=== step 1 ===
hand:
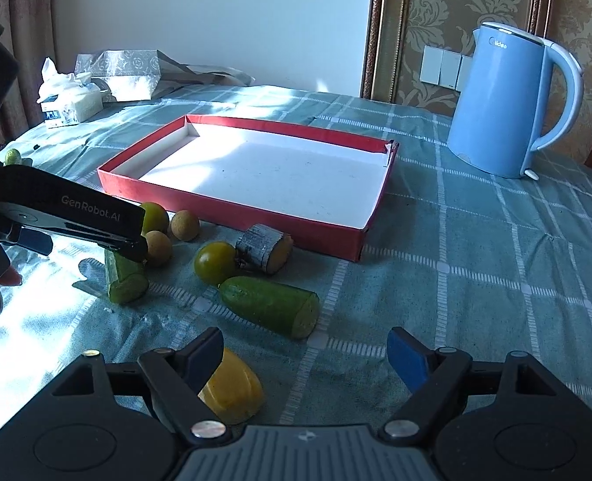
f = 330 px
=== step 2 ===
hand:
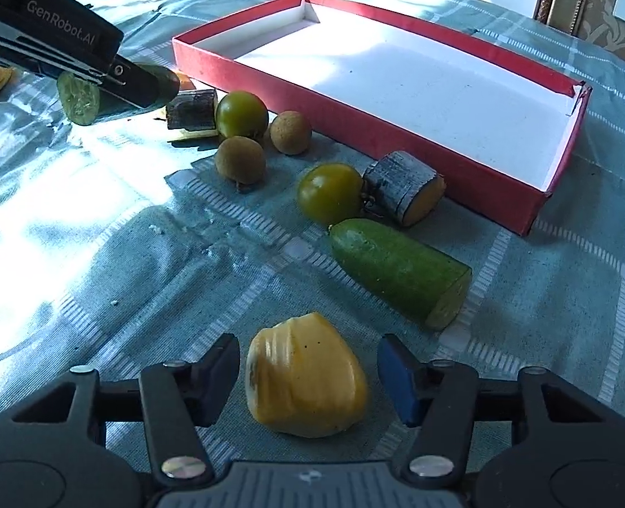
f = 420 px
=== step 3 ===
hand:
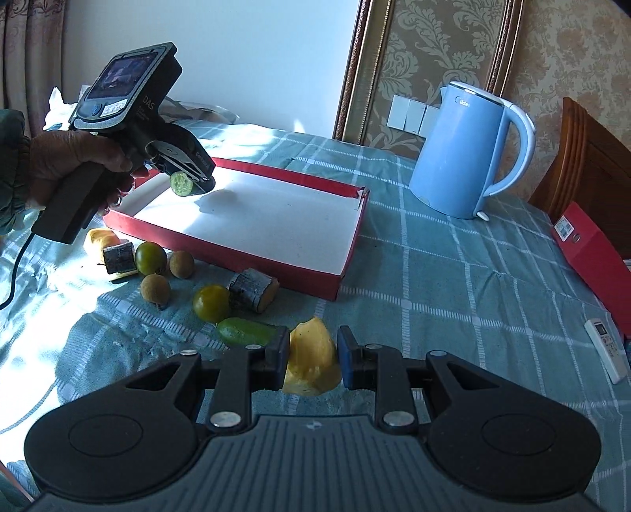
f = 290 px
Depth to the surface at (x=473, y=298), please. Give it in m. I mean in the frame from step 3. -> 0.325 m
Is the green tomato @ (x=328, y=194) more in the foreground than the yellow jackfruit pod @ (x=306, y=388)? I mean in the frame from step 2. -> No
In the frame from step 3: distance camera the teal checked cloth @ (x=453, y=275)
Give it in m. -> 0.351 m
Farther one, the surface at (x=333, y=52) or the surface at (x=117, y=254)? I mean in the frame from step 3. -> The surface at (x=333, y=52)
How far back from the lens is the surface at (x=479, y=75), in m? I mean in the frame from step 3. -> 0.552 m
